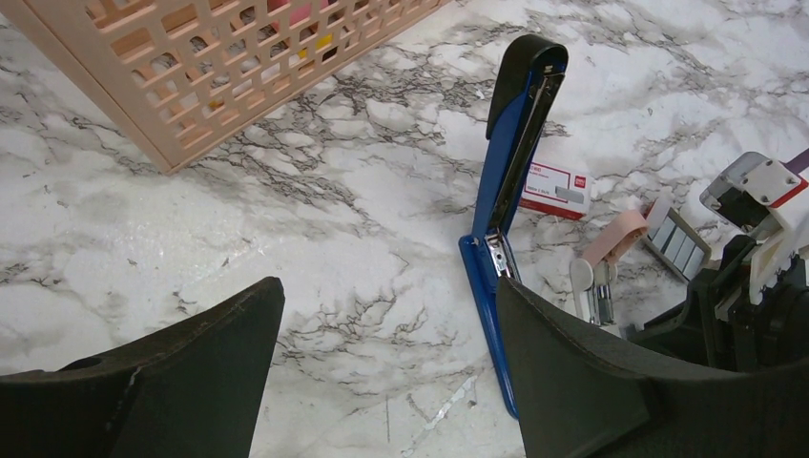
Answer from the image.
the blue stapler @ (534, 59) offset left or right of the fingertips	right by 7.0 centimeters
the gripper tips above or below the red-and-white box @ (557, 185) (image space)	below
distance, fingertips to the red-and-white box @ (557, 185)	24.1 centimeters
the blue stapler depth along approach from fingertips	11.3 centimeters
